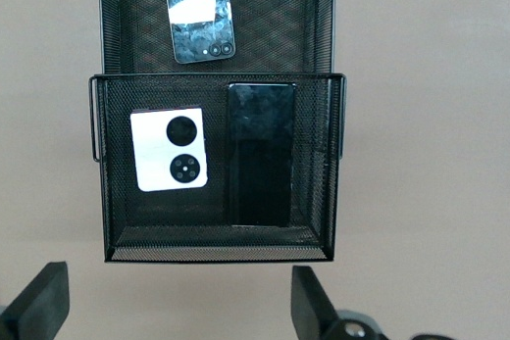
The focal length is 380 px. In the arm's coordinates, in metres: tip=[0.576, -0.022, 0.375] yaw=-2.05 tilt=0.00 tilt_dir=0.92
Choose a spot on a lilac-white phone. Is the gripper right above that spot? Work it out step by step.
Lilac-white phone: pixel (172, 149)
Going straight down, the gripper lands at: (196, 165)
Error right in the image ≈ -0.026 m
Error up in the image ≈ 0.017 m
Image right, in the arm's axes = (cos(yaw), sin(yaw)) = (cos(-2.05), sin(-2.05)) = (-0.461, -0.887)
Image up, in the arm's axes = (-sin(yaw), cos(yaw)) = (0.887, -0.461)
Move = error right × image right + error up × image up = -0.026 × (-0.461, -0.887) + 0.017 × (0.887, -0.461) = (0.027, 0.015) m
New position = tip + move = (0.576, -0.022) + (0.027, 0.015) = (0.603, -0.007) m
Distance to move = √(0.027² + 0.015²) = 0.031 m
Lined up (within 0.02 m)? 0.031 ≥ 0.02, so no
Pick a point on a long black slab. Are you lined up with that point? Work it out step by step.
Long black slab: pixel (262, 153)
Going straight down, the gripper lands at: (196, 165)
Error right in the image ≈ 0.070 m
Error up in the image ≈ 0.010 m
Image right, in the arm's axes = (cos(yaw), sin(yaw)) = (cos(-2.05), sin(-2.05)) = (-0.461, -0.887)
Image up, in the arm's axes = (-sin(yaw), cos(yaw)) = (0.887, -0.461)
Move = error right × image right + error up × image up = 0.070 × (-0.461, -0.887) + 0.010 × (0.887, -0.461) = (-0.023, -0.067) m
New position = tip + move = (0.576, -0.022) + (-0.023, -0.067) = (0.553, -0.089) m
Distance to move = √((-0.023)² + (-0.067)²) = 0.071 m
Lined up (within 0.02 m)? 0.071 ≥ 0.02, so no
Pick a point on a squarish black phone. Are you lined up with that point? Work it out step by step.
Squarish black phone: pixel (201, 24)
Going straight down, the gripper lands at: (196, 165)
Error right in the image ≈ 0.007 m
Error up in the image ≈ 0.155 m
Image right, in the arm's axes = (cos(yaw), sin(yaw)) = (cos(-2.05), sin(-2.05)) = (-0.461, -0.887)
Image up, in the arm's axes = (-sin(yaw), cos(yaw)) = (0.887, -0.461)
Move = error right × image right + error up × image up = 0.007 × (-0.461, -0.887) + 0.155 × (0.887, -0.461) = (0.134, -0.078) m
New position = tip + move = (0.576, -0.022) + (0.134, -0.078) = (0.710, -0.100) m
Distance to move = √(0.134² + (-0.078)²) = 0.155 m
Lined up (within 0.02 m)? 0.155 ≥ 0.02, so no
